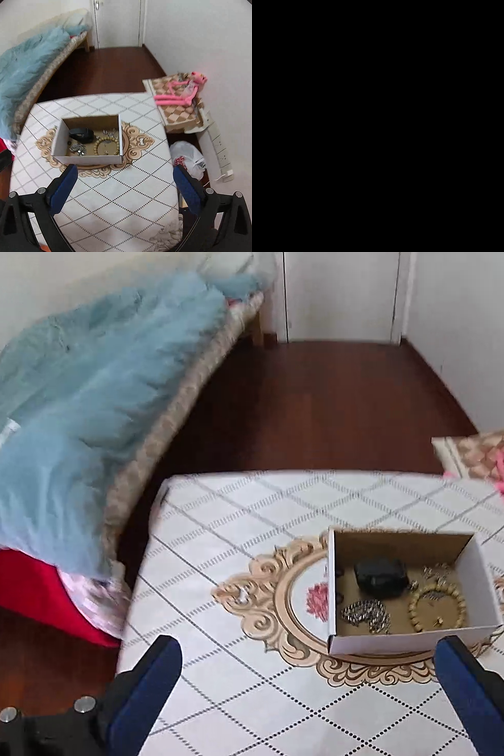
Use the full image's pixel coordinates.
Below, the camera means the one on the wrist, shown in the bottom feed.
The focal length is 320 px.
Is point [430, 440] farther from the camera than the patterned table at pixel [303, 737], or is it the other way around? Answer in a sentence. Between point [430, 440] and the patterned table at pixel [303, 737], the more distant from the lens is point [430, 440].
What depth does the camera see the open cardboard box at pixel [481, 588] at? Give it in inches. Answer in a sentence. The open cardboard box at pixel [481, 588] appears at a camera distance of 10.8 inches.
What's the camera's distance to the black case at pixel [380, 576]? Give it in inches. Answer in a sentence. Measured from the camera, the black case at pixel [380, 576] is 12.2 inches away.
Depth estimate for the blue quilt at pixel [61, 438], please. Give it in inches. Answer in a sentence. The blue quilt at pixel [61, 438] is at a depth of 17.3 inches.
